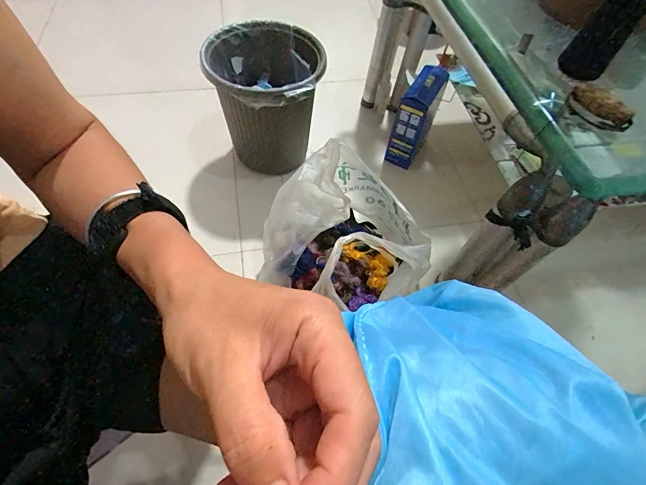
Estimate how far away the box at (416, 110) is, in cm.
88.5
